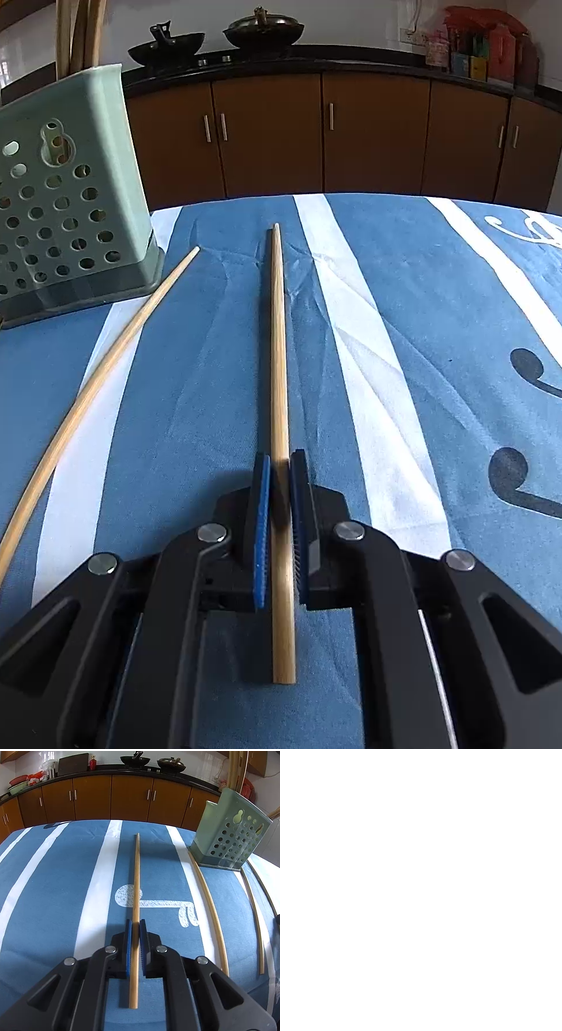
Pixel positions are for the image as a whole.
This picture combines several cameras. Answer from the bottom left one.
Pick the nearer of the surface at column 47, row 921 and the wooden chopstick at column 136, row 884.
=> The surface at column 47, row 921
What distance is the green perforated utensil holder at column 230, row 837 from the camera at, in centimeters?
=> 16.6 cm
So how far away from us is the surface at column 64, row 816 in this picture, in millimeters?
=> 1096 mm
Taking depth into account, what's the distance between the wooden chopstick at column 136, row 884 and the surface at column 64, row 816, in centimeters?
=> 146.5 cm
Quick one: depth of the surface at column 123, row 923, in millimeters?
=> 133 mm
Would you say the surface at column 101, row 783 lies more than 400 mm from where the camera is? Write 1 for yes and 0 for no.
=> 1
